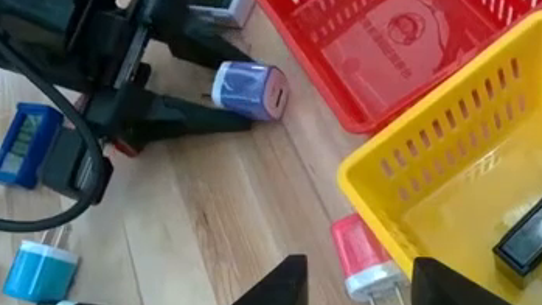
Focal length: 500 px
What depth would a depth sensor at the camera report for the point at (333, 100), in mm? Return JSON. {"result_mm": 234}
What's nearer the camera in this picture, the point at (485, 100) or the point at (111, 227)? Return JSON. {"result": "point at (485, 100)"}
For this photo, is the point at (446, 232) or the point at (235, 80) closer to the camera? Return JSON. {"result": "point at (446, 232)"}
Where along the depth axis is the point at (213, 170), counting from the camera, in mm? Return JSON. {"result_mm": 317}
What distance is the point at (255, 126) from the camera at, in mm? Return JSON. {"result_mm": 317}
